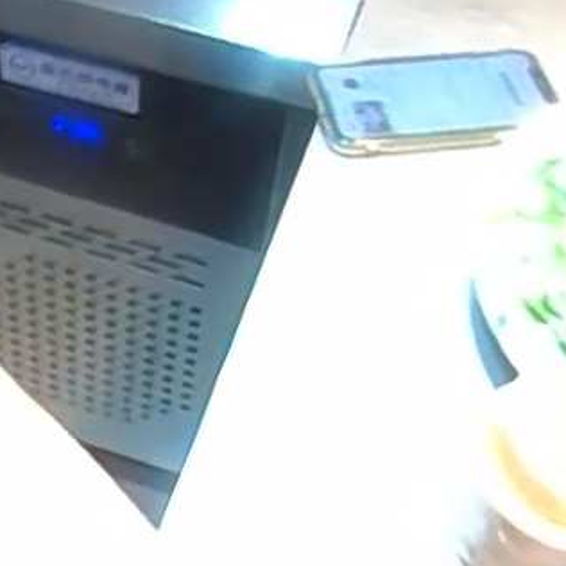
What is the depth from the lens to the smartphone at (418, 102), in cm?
72.2
